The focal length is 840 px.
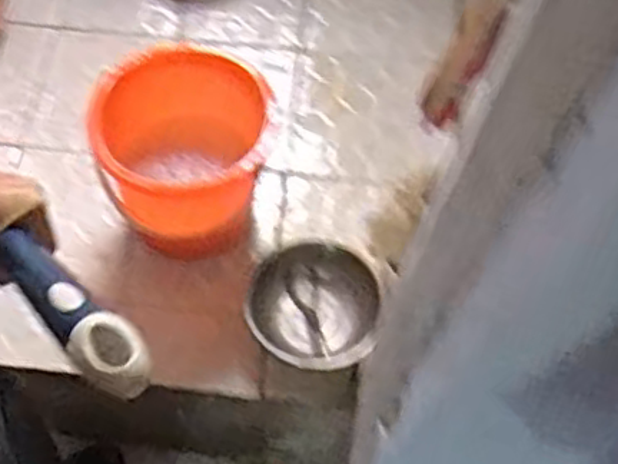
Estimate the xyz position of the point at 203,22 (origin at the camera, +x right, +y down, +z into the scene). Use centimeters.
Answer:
(-18.2, -36.3, 144.9)

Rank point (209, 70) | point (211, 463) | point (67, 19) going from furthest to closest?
point (67, 19), point (211, 463), point (209, 70)

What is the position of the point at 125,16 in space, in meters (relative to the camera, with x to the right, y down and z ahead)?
(-0.320, -0.376, 1.445)

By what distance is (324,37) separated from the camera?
1.458m

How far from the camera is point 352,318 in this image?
116.2 cm

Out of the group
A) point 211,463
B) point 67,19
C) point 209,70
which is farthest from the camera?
point 67,19

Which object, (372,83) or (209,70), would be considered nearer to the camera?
(209,70)

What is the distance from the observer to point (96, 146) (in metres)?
1.045

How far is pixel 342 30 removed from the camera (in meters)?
1.454

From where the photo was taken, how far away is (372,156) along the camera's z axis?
4.371 feet

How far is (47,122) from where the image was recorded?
1350 millimetres

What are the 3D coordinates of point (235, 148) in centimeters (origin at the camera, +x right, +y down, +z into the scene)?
(-10.2, -11.6, 115.8)

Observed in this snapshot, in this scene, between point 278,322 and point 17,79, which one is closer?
point 278,322

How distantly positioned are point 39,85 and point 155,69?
0.290 meters

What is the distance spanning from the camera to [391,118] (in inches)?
53.55

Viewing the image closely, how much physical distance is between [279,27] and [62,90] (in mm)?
393

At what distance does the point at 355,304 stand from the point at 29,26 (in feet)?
2.496

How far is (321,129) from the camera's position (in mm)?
1384

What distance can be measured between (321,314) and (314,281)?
47 mm

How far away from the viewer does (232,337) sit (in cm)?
115.7

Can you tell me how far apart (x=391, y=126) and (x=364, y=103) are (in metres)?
0.068

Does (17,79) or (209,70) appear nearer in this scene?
(209,70)

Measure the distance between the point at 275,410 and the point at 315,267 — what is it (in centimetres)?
20.7
